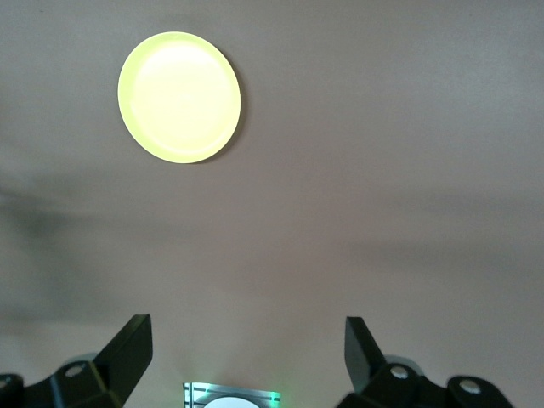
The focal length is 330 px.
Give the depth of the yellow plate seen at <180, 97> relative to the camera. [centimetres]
Relative to the camera, the yellow plate seen at <180, 97> sits at a depth of 49.4 centimetres.
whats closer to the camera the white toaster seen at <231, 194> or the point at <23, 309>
I don't see a white toaster.
